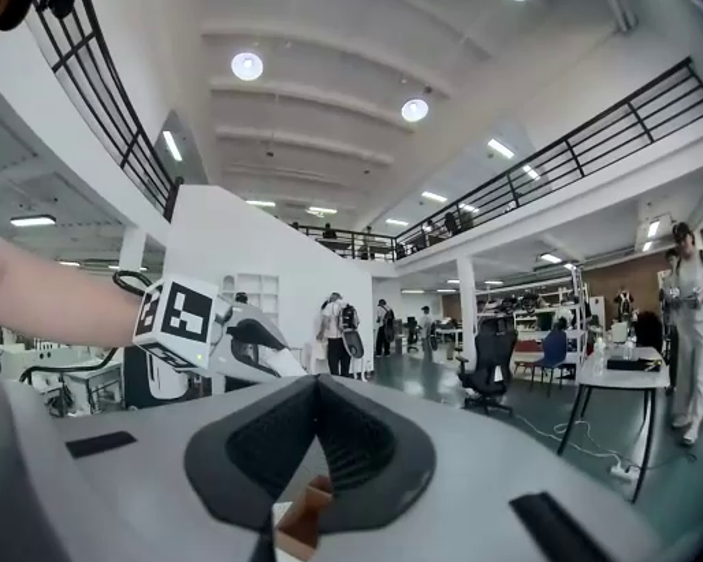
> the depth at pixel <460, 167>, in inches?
222.0
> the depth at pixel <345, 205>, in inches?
332.8
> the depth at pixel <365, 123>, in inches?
192.1
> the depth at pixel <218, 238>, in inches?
119.2
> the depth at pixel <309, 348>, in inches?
128.1
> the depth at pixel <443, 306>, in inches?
356.5
